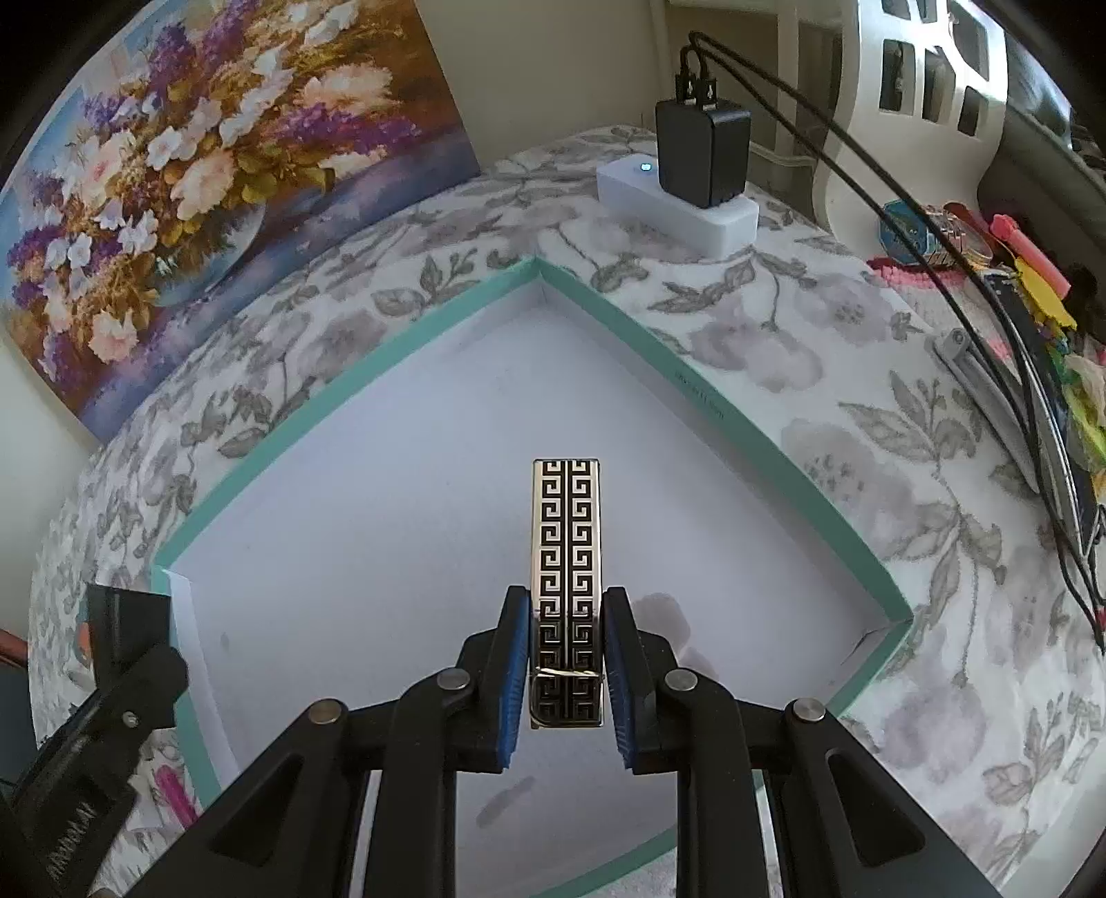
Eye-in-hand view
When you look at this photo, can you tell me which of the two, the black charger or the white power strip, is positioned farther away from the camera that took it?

the white power strip

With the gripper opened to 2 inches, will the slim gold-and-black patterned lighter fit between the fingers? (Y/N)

Y

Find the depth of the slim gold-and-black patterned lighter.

4.7 inches

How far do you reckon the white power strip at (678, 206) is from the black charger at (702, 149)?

1.8 inches

